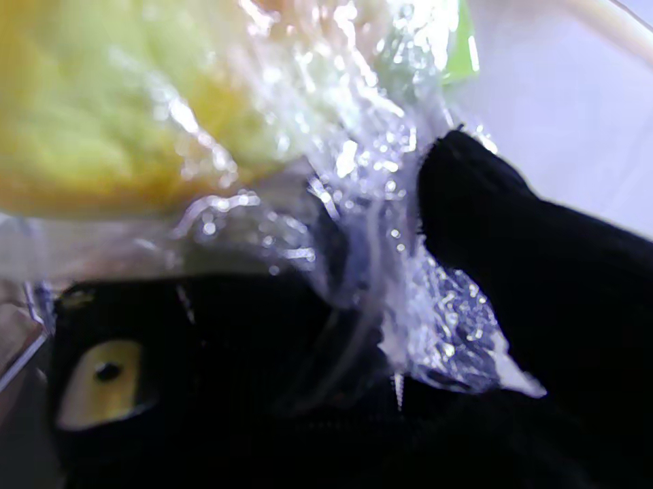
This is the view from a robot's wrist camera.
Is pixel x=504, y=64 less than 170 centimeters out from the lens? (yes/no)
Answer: yes
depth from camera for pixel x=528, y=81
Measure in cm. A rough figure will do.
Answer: 70 centimeters
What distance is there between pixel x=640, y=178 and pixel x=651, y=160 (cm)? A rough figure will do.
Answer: 6 centimeters
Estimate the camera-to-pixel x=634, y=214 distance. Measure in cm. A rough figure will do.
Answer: 67 centimeters
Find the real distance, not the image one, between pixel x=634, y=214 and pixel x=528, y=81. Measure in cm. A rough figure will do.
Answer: 31 centimeters
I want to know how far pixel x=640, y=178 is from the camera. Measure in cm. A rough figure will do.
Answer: 70 centimeters
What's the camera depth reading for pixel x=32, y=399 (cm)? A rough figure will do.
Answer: 38 centimeters
